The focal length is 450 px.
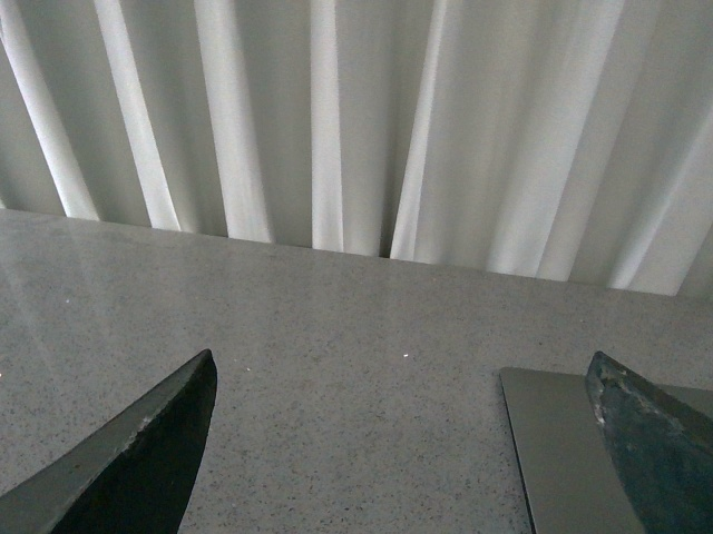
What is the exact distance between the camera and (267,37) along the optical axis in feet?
1.874

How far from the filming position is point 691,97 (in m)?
0.533

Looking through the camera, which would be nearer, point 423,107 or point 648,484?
point 648,484

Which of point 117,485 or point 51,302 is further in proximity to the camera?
point 51,302

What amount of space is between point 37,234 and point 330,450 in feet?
2.076

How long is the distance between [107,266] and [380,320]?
0.409 meters

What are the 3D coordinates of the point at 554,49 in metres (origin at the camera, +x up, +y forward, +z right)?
(0.266, 0.522, 0.235)

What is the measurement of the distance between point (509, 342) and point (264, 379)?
303mm

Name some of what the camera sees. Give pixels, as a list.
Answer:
- laptop lid [557,456]

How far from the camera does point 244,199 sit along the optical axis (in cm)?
69.2

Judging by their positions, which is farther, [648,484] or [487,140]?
[487,140]

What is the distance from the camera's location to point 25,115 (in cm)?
69.7

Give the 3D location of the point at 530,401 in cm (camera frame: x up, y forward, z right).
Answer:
(-13.4, 46.5, 18.4)

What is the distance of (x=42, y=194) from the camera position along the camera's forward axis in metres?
0.779

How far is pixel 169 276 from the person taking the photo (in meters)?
0.635

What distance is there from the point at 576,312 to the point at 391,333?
27.6 cm

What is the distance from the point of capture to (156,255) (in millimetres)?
685

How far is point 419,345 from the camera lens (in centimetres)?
54.0
